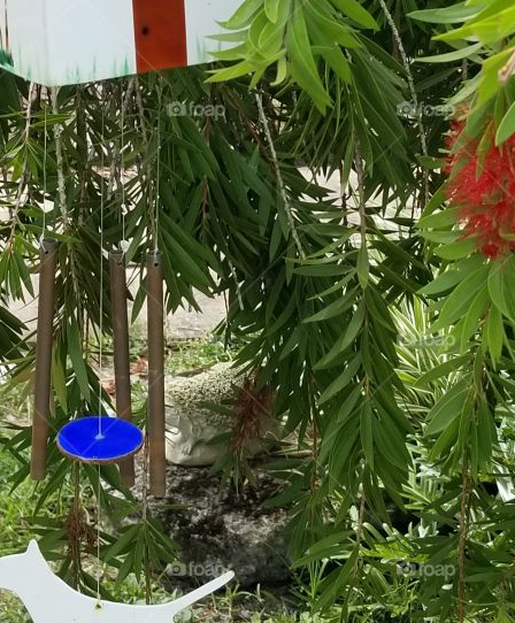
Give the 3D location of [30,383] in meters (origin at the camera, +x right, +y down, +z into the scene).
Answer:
(-0.22, 0.07, 1.34)

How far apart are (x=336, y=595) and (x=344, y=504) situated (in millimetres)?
81

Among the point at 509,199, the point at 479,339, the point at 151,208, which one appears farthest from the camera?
the point at 151,208

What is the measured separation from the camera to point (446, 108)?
809 millimetres

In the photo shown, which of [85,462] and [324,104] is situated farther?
[85,462]

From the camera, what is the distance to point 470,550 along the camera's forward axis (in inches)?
49.2

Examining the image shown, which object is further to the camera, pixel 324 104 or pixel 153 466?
pixel 153 466

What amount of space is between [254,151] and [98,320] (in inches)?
8.9

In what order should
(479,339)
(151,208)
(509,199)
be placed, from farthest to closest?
(151,208) → (479,339) → (509,199)

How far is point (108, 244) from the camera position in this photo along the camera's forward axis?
4.07 feet

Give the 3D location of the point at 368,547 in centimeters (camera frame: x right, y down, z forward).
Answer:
(14, 30, 179)

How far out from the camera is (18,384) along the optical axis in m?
1.32

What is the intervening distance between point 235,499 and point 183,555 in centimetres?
18

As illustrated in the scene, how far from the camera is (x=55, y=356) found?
3.90ft

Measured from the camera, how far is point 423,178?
130 cm

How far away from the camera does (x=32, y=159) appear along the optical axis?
3.53ft

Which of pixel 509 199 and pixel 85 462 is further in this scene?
pixel 85 462

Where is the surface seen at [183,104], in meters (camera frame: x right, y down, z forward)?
(-0.06, -0.18, 1.17)

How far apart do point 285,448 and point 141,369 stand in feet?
2.47

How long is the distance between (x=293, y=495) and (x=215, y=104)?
1.33ft

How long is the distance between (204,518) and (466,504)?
172cm

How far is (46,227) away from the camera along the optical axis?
1.12m

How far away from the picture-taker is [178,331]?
3.81 meters
